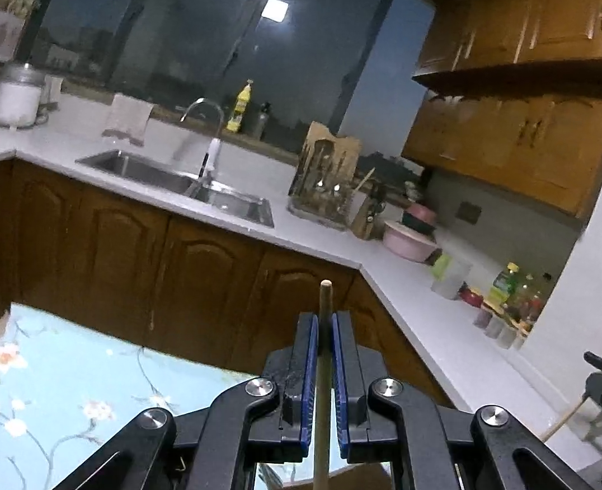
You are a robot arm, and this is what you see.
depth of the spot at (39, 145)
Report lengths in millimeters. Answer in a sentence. The spot at (39, 145) is at a depth of 1070mm.
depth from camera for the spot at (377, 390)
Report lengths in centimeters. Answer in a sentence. Measured from the camera, the spot at (377, 390) is 7.7cm away.
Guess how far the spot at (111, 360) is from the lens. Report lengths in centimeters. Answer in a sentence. From where the picture was taken, the spot at (111, 360) is about 44.8cm away.
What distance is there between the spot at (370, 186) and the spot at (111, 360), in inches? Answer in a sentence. The direct distance between the spot at (370, 186) and the spot at (111, 360) works out to 55.9in.
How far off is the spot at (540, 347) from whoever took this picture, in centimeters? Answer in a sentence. In this image, the depth of the spot at (540, 347) is roughly 75.7cm.
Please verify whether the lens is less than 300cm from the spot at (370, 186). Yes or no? Yes.
